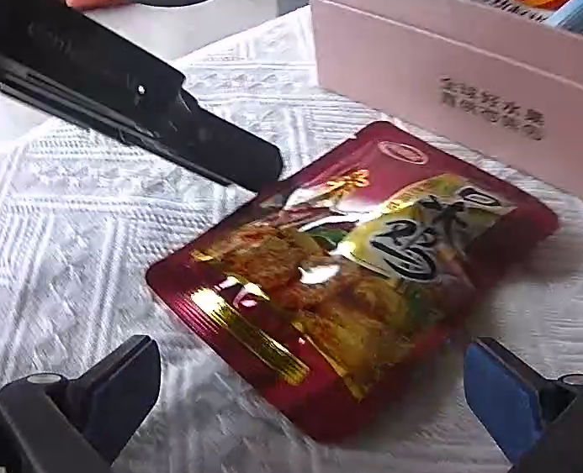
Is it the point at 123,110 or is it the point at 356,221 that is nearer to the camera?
the point at 123,110

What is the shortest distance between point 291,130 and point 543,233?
12.8cm

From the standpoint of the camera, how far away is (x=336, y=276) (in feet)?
0.666

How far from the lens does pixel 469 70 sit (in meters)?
0.239

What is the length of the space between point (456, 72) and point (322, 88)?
87 millimetres

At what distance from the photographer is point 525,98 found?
22.8 centimetres

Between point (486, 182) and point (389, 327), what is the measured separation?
0.080 m

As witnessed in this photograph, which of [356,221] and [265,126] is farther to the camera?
[265,126]

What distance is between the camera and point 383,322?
0.189m

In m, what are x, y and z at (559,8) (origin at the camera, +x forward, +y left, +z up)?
(0.275, -0.132, 0.111)

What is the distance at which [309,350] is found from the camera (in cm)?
18.8

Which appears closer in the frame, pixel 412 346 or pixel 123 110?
pixel 123 110

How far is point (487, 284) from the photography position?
0.207m

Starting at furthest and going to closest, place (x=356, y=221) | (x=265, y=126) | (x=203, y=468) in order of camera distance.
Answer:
(x=265, y=126) → (x=356, y=221) → (x=203, y=468)

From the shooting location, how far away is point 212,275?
0.219 meters

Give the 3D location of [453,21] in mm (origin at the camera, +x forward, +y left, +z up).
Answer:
(234, -64, 85)

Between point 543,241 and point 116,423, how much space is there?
17.3 cm

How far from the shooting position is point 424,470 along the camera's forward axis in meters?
0.165

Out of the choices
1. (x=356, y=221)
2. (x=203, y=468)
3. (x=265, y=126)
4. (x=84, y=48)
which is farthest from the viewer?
(x=265, y=126)

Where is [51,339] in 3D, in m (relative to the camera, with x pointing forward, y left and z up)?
(0.212, 0.086, -0.038)

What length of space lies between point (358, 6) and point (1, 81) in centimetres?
16.8

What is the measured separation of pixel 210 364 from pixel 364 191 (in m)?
0.084

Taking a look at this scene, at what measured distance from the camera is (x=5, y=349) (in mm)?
209
